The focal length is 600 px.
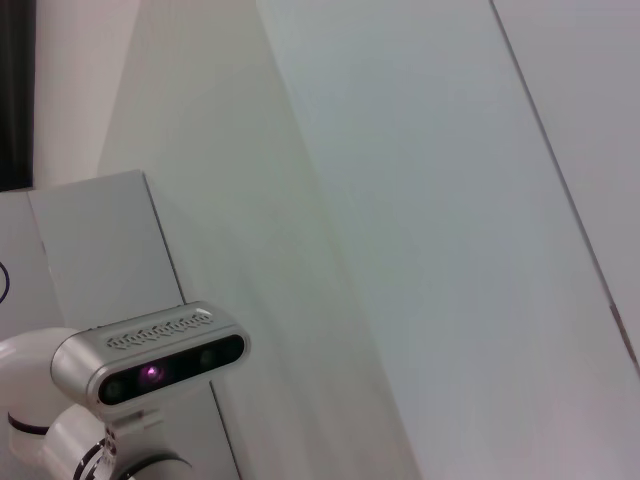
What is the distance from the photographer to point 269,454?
1544mm

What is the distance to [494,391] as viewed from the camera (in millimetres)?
673

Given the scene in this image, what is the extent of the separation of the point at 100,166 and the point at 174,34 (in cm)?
93.5

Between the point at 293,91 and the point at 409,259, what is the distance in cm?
34.1

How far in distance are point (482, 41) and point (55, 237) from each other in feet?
4.728

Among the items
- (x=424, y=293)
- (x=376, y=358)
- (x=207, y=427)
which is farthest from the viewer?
(x=207, y=427)

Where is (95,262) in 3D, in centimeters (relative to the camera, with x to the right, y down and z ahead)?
(-65.8, 5.8, 173.4)

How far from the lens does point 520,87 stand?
57.7 cm

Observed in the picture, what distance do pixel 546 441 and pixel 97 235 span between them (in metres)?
1.435

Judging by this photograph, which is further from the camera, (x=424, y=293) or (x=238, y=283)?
(x=238, y=283)

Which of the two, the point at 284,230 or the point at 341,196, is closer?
the point at 341,196

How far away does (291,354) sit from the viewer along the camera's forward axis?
129.0 centimetres

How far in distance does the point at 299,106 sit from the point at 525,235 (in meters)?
0.442

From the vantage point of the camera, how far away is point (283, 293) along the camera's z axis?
48.43 inches

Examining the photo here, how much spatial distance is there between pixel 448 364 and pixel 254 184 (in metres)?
0.604

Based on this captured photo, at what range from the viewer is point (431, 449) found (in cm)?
80.3

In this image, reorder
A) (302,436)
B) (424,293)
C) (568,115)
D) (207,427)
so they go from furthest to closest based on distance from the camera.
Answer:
(207,427) → (302,436) → (424,293) → (568,115)

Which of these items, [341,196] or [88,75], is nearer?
[341,196]

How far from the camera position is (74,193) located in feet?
5.659

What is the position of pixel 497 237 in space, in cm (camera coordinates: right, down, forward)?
(17.7, -0.5, 63.0)

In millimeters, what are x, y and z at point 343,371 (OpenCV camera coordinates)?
(30, 239, 1118)

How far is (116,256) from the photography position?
1751 millimetres

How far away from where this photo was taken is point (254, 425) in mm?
1592
